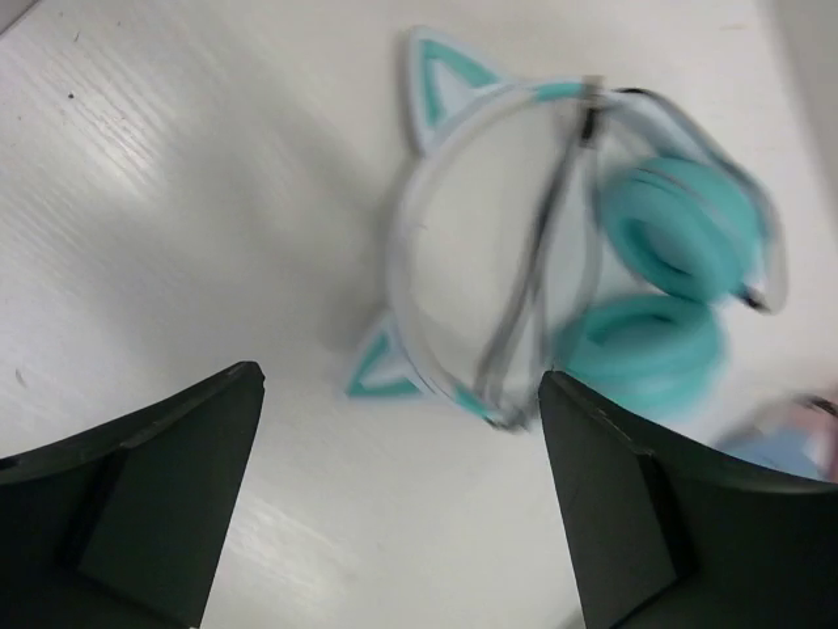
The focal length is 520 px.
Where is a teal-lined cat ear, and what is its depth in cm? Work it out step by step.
Pixel: (449, 77)
Edge pixels: (409, 50), (464, 113)
Size in the image = sqrt((464 - 409)^2 + (113 - 50)^2) = 84 px
Actual size ≈ 3.7 cm
Distance = focal length * actual size / size in the image = 520 * 3.7 / 84 = 22.9 cm
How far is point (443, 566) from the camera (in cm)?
32.4
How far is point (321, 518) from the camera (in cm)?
27.9
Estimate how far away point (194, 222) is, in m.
0.21
